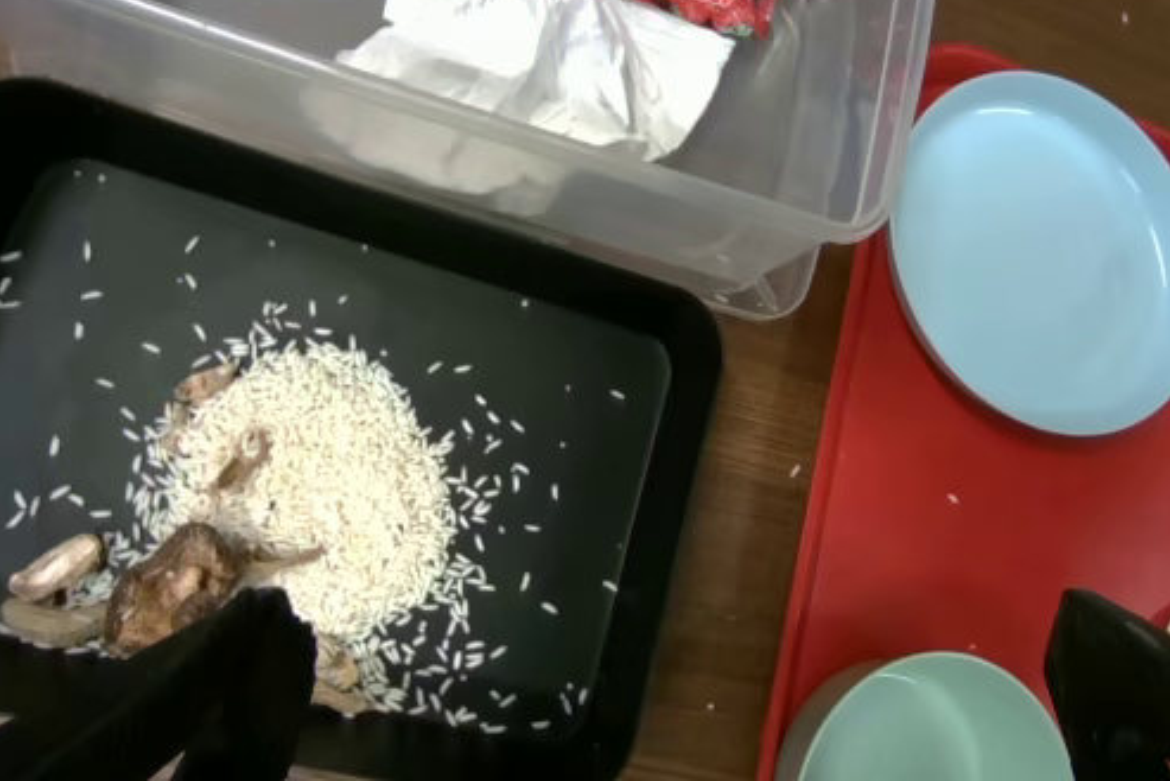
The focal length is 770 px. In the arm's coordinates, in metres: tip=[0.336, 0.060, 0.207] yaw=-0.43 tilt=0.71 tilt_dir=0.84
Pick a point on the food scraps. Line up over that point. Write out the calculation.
Food scraps: pixel (297, 485)
Going straight down, the gripper lands at: (535, 555)
Error right in the image ~ -0.087 m
Error up in the image ~ 0.025 m
Image right, in the arm's axes = (cos(yaw), sin(yaw)) = (cos(-0.43), sin(-0.43)) = (0.909, -0.417)
Image up, in the arm's axes = (-sin(yaw), cos(yaw)) = (0.417, 0.909)
Move = error right * image right + error up * image up = -0.087 * (0.909, -0.417) + 0.025 * (0.417, 0.909) = (-0.069, 0.059) m
Target = tip + move = (0.336, 0.060) + (-0.069, 0.059) = (0.267, 0.119) m
Length of the move = sqrt((-0.069)**2 + 0.059**2) = 0.091 m
Lined up to begin with (within 0.02 m)? 0.091 >= 0.02, so no
